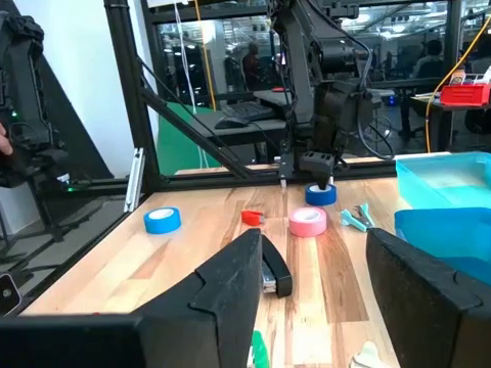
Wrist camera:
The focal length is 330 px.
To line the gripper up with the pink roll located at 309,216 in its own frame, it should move 2.3 centimeters to the right and 18.3 centimeters down.
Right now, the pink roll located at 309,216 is 43.7 centimeters from the gripper tips.
